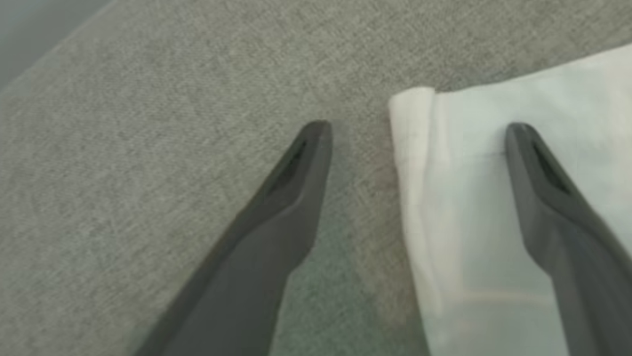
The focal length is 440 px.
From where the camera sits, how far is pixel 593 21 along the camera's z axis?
0.09 metres

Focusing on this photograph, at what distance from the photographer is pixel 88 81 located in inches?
5.43

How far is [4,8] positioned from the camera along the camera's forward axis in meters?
0.44

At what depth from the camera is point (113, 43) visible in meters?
0.14

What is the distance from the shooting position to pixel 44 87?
14.4 centimetres
